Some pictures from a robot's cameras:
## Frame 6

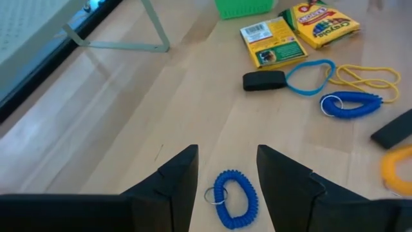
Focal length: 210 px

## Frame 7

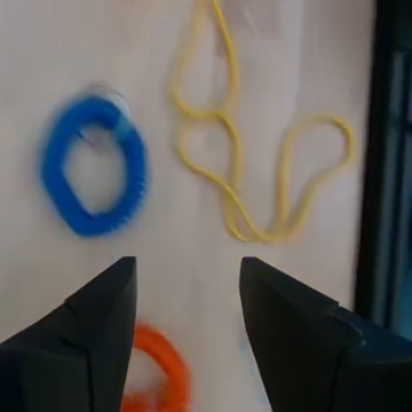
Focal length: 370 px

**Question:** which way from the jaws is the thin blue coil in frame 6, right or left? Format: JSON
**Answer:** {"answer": "right"}

